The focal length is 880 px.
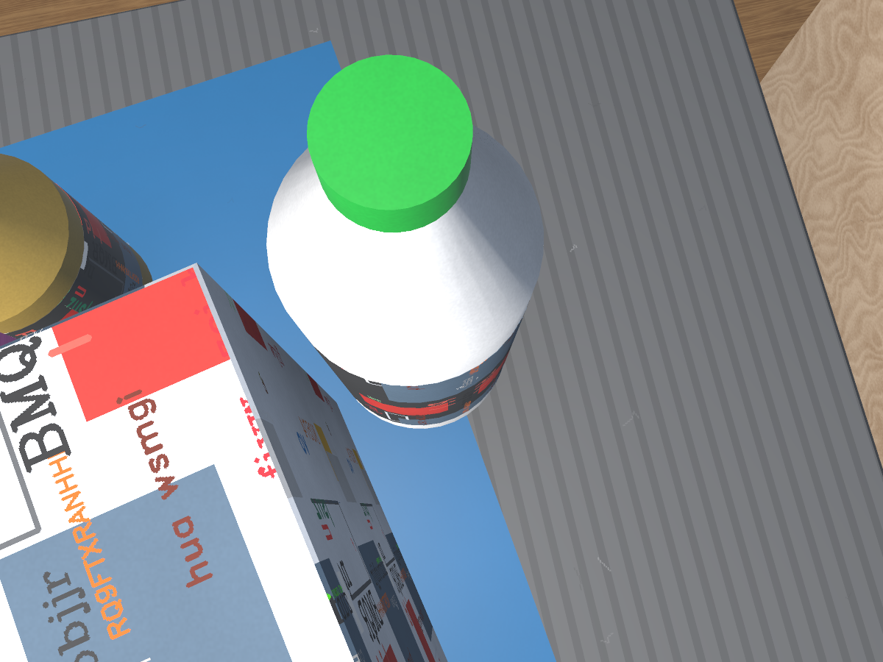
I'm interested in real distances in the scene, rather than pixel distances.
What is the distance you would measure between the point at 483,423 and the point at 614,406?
0.05 meters

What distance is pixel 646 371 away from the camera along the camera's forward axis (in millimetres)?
360

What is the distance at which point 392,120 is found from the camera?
0.16 metres

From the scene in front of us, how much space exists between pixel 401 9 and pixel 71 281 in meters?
0.19

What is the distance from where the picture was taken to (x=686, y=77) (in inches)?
15.20

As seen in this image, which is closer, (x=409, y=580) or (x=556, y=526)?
(x=409, y=580)

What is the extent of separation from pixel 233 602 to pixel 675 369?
254 millimetres

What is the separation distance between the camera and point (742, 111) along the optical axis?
0.38 meters

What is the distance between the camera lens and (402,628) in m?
0.23

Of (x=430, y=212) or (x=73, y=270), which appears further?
(x=73, y=270)

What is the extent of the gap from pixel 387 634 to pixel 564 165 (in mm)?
240

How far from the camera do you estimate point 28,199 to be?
0.28 meters

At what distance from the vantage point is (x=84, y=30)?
1.285 ft

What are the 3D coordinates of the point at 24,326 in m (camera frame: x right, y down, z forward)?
(-0.137, -0.001, 0.289)

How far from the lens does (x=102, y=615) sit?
0.14 metres

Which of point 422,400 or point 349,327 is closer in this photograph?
point 349,327

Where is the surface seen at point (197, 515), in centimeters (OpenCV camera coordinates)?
(-4.0, 3.1, 14.6)
